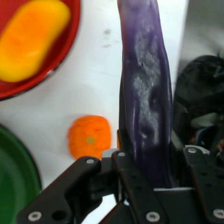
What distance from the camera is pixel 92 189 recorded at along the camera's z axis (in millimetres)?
142

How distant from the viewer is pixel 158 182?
6.77 inches

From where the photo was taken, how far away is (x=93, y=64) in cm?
38.8

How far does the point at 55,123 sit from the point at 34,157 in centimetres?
5.1

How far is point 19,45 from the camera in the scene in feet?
1.078

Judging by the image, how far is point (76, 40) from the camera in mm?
389

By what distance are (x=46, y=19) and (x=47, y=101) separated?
0.103 m

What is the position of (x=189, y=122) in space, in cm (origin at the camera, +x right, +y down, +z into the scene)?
(22.4, 3.0, 82.9)

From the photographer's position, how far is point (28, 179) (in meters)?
0.344

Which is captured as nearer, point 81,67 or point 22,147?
point 22,147

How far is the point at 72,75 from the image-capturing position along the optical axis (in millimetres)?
382

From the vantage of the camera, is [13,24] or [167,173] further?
[13,24]

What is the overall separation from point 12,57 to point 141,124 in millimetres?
213

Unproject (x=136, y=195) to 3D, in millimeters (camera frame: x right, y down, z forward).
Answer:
(9, 31, 106)

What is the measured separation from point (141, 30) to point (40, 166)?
244 mm

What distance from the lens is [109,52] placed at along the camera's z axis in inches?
15.46

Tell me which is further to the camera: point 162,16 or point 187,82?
point 187,82
